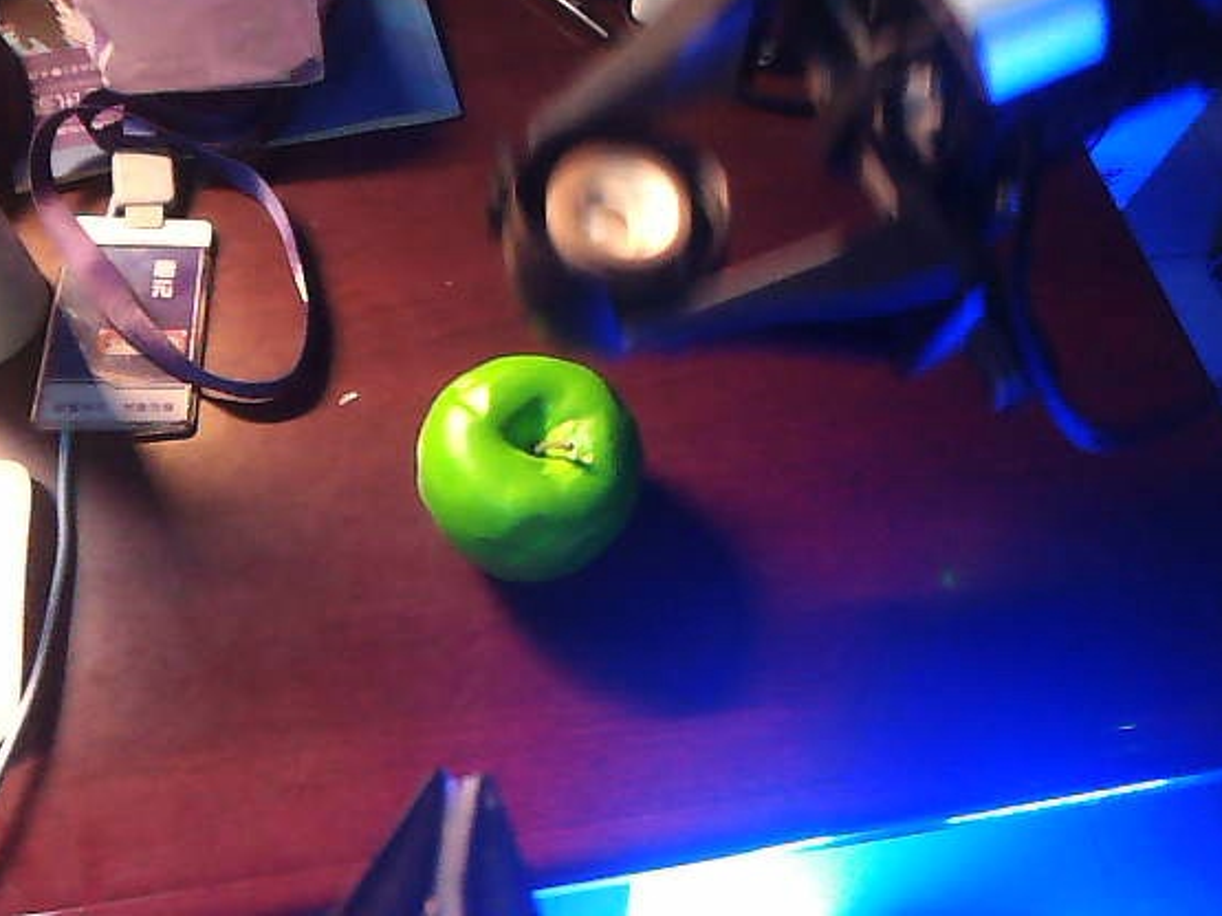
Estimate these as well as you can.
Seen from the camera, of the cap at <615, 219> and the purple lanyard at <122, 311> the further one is the purple lanyard.
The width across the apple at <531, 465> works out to 77 mm.
